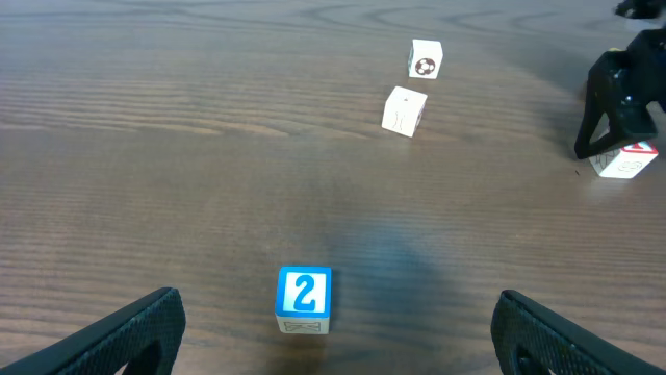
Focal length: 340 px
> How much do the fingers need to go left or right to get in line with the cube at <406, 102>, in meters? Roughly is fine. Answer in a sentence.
I need to move sideways to line up with the cube at <406, 102>, and the move is 0.06 m to the right.
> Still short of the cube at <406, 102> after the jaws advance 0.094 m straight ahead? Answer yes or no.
yes
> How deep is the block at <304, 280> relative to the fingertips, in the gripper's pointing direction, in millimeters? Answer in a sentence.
The along-axis distance from the fingertips to the block at <304, 280> works out to 77 mm.
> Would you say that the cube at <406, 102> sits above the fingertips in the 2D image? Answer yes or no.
Yes.
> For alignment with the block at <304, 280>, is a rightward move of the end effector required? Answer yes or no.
no
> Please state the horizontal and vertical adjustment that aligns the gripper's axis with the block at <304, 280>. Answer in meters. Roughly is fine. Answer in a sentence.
The in-plane displacement from the gripper axis to the block at <304, 280> amounts to 0.02 m to the left and 0.06 m down.
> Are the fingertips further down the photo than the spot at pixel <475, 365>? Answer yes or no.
No.
